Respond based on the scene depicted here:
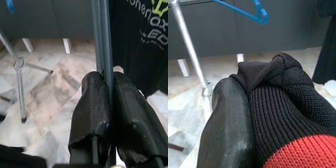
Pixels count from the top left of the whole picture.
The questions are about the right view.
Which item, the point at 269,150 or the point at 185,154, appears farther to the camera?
the point at 185,154

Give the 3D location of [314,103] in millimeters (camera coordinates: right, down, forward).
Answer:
(22, 7, 72)

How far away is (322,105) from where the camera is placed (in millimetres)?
72

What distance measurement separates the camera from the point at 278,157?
2.42 inches

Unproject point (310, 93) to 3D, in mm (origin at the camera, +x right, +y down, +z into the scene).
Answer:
(21, 3, 74)

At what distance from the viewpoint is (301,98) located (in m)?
0.073

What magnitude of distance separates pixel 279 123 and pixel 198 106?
1139 millimetres

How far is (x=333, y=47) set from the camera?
75.6cm

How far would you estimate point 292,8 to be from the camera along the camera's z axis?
93.6cm

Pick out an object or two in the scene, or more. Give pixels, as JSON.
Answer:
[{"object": "knit", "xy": [293, 121]}]

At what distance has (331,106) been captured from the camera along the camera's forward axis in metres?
0.074

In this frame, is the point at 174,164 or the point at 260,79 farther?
the point at 174,164

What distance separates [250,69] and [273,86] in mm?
16

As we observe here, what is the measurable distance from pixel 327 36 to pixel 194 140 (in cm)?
77.6

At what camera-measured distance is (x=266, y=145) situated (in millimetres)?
63

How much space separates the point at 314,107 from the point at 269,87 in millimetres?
17

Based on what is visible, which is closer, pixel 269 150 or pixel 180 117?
pixel 269 150

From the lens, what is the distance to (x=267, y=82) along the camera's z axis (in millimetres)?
78
